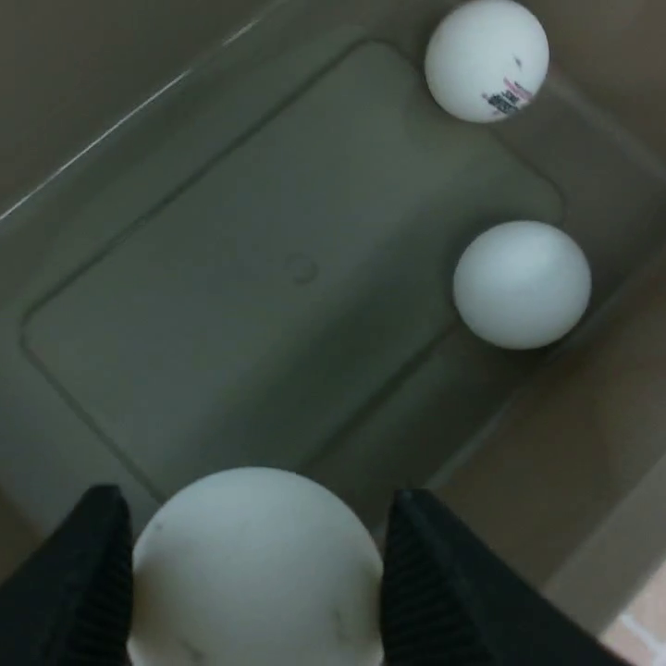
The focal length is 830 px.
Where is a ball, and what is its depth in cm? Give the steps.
Location: (522, 271)
Opposite edges: (453, 285), (590, 285)
Size in pixels = 590 - 453 = 137 px
True size ≈ 4.4 cm
Distance = focal length × true size / size in pixels = 830 × 4.4 / 137 = 26.7 cm
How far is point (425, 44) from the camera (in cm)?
31.6
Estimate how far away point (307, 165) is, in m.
0.299
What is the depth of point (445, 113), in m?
0.306
